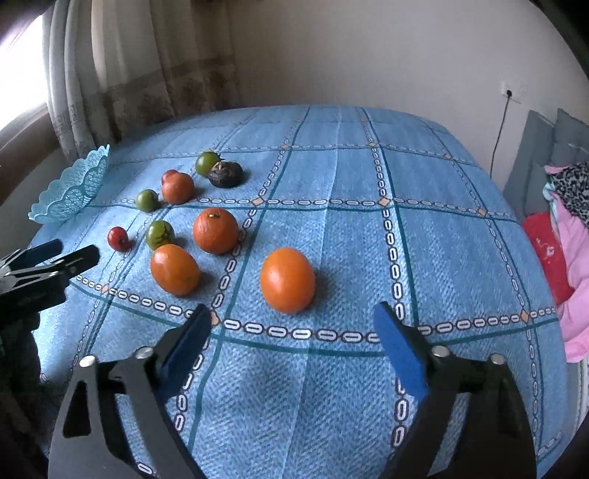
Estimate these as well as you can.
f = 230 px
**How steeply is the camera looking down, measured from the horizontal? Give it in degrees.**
47

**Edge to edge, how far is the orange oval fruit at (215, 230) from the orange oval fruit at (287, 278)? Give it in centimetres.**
4.4

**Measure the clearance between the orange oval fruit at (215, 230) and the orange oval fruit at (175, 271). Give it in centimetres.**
1.7

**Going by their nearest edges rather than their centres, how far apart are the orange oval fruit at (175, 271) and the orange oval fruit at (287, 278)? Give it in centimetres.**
4.9

